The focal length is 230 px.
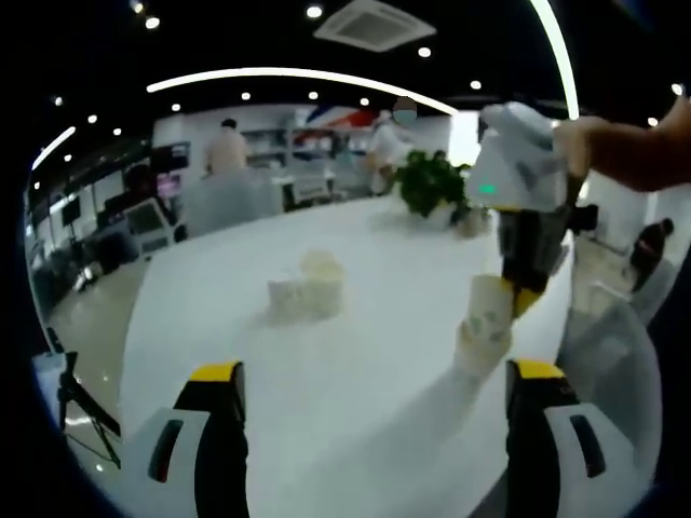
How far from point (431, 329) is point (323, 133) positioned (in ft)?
18.998

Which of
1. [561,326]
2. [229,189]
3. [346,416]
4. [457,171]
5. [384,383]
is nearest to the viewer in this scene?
[346,416]

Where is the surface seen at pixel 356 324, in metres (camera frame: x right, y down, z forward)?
(-0.022, 0.105, 0.400)

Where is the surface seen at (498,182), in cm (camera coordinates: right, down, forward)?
(8.4, -5.4, 12.7)

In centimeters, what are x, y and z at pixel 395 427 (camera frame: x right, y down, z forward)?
(3.2, 19.5, 22.5)

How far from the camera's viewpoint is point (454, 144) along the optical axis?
5.504m

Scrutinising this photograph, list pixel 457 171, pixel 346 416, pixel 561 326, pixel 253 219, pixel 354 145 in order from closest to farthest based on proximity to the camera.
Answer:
pixel 346 416 → pixel 561 326 → pixel 457 171 → pixel 253 219 → pixel 354 145

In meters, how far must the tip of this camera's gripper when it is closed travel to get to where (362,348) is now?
0.238

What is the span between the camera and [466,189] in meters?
0.157

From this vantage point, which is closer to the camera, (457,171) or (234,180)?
(457,171)

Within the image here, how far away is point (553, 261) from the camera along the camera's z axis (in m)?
0.153

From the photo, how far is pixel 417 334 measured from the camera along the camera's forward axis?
37.7 cm

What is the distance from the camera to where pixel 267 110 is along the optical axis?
3922 millimetres

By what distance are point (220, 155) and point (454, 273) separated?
2.280 meters

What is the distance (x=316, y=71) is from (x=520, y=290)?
4.198 meters

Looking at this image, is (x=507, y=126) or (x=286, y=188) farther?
(x=286, y=188)

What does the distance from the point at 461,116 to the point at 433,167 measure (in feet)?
20.067

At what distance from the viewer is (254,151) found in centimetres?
407.7

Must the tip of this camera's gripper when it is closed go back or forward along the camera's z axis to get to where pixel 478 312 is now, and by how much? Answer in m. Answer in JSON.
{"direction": "forward", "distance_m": 0.103}

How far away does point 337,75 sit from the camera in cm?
293.4

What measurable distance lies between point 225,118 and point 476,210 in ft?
17.100

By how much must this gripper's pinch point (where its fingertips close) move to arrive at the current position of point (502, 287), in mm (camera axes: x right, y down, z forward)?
(138, -28, 81)

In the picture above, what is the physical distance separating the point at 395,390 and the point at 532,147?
30.5 cm

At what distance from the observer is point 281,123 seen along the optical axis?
4244 mm

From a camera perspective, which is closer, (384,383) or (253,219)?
(384,383)

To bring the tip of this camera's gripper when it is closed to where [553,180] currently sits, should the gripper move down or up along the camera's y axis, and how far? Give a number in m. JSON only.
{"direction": "up", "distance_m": 0.106}

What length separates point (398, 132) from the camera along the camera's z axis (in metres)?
1.511
